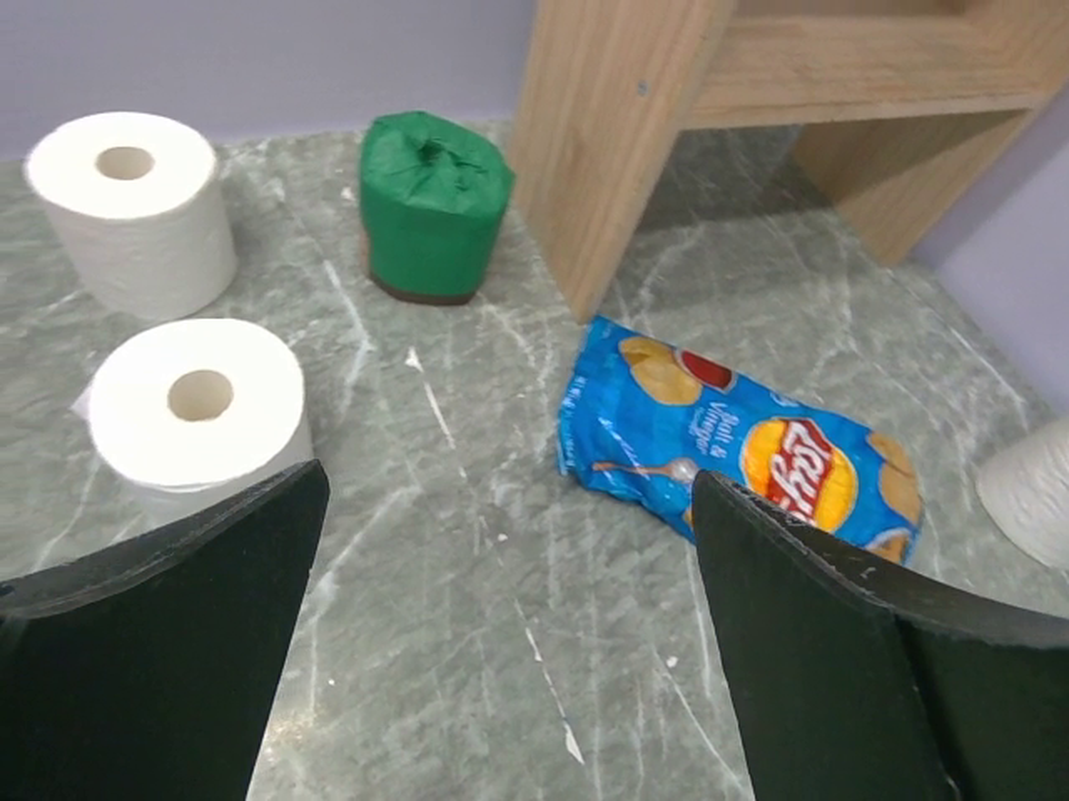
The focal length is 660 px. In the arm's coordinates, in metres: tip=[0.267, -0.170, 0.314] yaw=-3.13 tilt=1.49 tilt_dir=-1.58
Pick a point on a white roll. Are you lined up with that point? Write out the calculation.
White roll: pixel (124, 182)
Spot straight below the gripper: (410, 711)
Gap right in the picture ~ -0.231 m
Gap up in the picture ~ 0.293 m
Picture right, in the arm's axes = (cos(yaw), sin(yaw)) = (cos(-3.13), sin(-3.13)) = (-1.000, -0.012)
Picture up, in the arm's axes = (-sin(yaw), cos(yaw)) = (0.012, -1.000)
Move = gap right * picture right + gap up * picture up = -0.231 * (-1.000, -0.012) + 0.293 * (0.012, -1.000) = (0.235, -0.290) m
Target = tip + move = (0.267, -0.170) + (0.235, -0.290) = (0.502, -0.460) m
Distance to move = sqrt(0.235**2 + (-0.290)**2) = 0.373 m
Lined up (within 0.02 m)? 0.373 >= 0.02, so no
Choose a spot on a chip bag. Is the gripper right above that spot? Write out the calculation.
Chip bag: pixel (655, 413)
Spot straight below the gripper: (410, 711)
Gap right in the picture ~ 0.156 m
Gap up in the picture ~ 0.207 m
Picture right, in the arm's axes = (cos(yaw), sin(yaw)) = (cos(-3.13), sin(-3.13)) = (-1.000, -0.012)
Picture up, in the arm's axes = (-sin(yaw), cos(yaw)) = (0.012, -1.000)
Move = gap right * picture right + gap up * picture up = 0.156 * (-1.000, -0.012) + 0.207 * (0.012, -1.000) = (-0.154, -0.209) m
Target = tip + move = (0.267, -0.170) + (-0.154, -0.209) = (0.113, -0.379) m
Distance to move = sqrt((-0.154)**2 + (-0.209)**2) = 0.260 m
Lined up (within 0.02 m)? 0.260 >= 0.02, so no
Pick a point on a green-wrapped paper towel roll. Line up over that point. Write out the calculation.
Green-wrapped paper towel roll: pixel (436, 182)
Spot straight below the gripper: (410, 711)
Gap right in the picture ~ -0.028 m, after correcting for the viewing angle (in raw pixels, the point is right of the landing spot)
Gap up in the picture ~ 0.327 m
Picture right, in the arm's axes = (cos(yaw), sin(yaw)) = (cos(-3.13), sin(-3.13)) = (-1.000, -0.012)
Picture up, in the arm's axes = (-sin(yaw), cos(yaw)) = (0.012, -1.000)
Move = gap right * picture right + gap up * picture up = -0.028 * (-1.000, -0.012) + 0.327 * (0.012, -1.000) = (0.032, -0.327) m
Target = tip + move = (0.267, -0.170) + (0.032, -0.327) = (0.299, -0.497) m
Distance to move = sqrt(0.032**2 + (-0.327)**2) = 0.329 m
Lined up already (within 0.02 m)? 0.329 >= 0.02, so no
